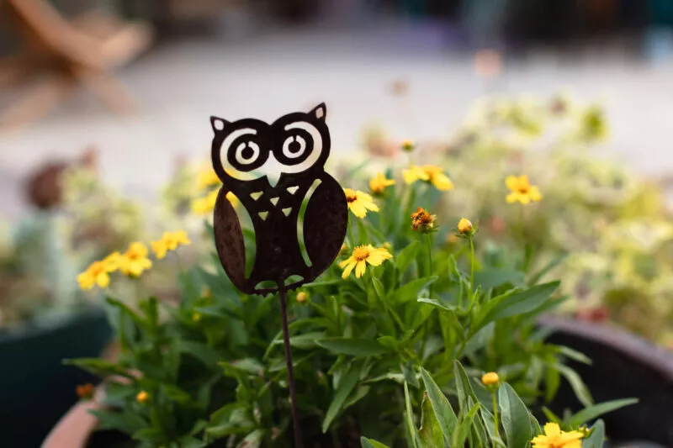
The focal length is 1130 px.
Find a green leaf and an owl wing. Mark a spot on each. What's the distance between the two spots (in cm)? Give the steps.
Green leaf: at (516, 303), depth: about 89.5 cm
Owl wing: at (230, 240), depth: about 82.3 cm
Gap in the image plane: about 22.5 cm
Depth gap = 89.5 - 82.3 = 7.2 cm
Straight-line distance = sqrt(gap in the image plane^2 + depth gap^2) = sqrt(22.5^2 + 7.2^2) = 23.6 cm
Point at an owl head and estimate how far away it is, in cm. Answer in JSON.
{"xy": [270, 144], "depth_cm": 80.9}
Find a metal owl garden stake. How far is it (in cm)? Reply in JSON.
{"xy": [278, 207], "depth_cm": 82.9}
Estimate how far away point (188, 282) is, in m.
1.008
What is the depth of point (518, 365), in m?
0.973
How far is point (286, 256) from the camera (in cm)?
83.5
